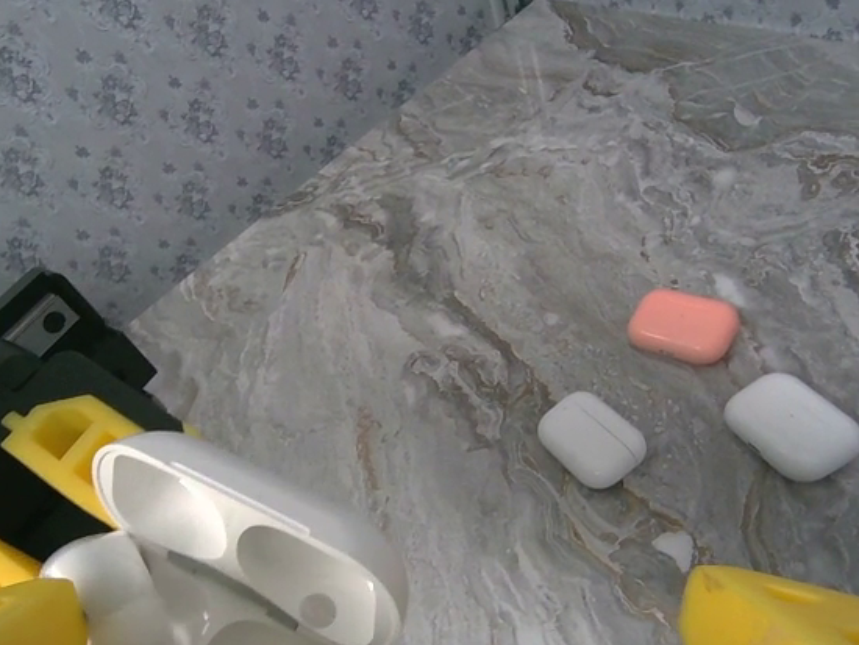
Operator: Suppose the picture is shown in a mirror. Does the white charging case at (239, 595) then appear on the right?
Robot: yes
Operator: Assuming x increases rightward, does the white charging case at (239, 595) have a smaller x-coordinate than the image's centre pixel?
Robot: yes
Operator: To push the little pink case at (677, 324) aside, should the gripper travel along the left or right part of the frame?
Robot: right
